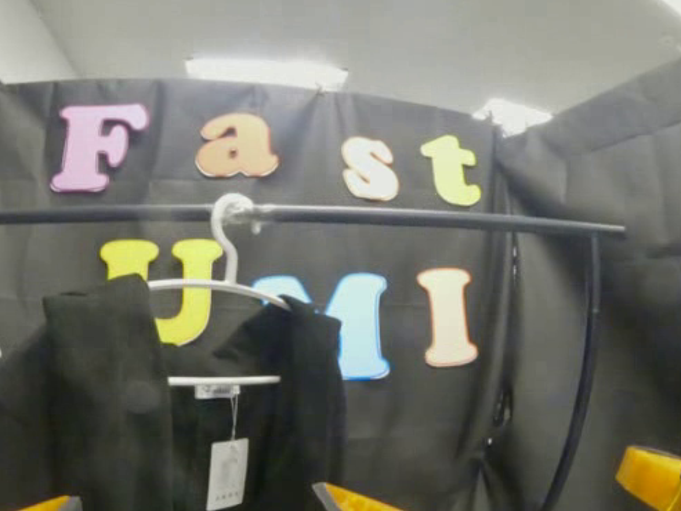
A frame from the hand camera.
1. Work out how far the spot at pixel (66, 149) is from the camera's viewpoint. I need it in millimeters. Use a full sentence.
The camera depth at the spot at pixel (66, 149) is 1160 millimetres.
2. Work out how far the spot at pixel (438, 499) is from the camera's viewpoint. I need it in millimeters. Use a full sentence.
The camera depth at the spot at pixel (438, 499) is 1205 millimetres.
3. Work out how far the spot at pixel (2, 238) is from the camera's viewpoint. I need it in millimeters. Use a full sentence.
The camera depth at the spot at pixel (2, 238) is 967 millimetres.
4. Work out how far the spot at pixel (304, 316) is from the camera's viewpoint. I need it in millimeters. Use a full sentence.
The camera depth at the spot at pixel (304, 316) is 447 millimetres.
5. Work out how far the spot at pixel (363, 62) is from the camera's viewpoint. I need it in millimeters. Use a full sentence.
The camera depth at the spot at pixel (363, 62) is 3069 millimetres.
